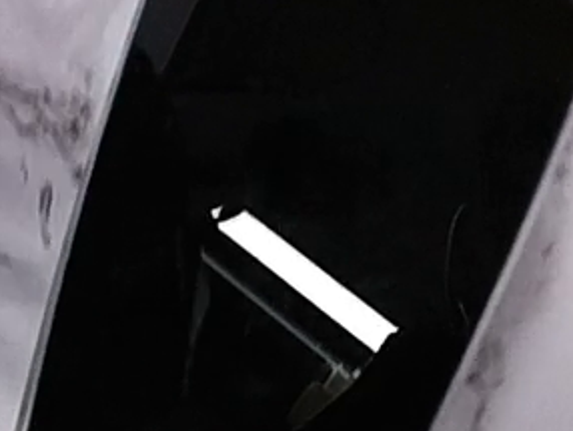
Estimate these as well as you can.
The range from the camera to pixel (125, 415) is 12.0cm.
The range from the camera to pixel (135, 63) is 11.2cm.
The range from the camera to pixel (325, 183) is 10.7cm.
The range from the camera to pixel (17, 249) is 14.0cm.
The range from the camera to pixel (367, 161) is 10.5cm.
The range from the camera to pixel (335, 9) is 10.6cm.
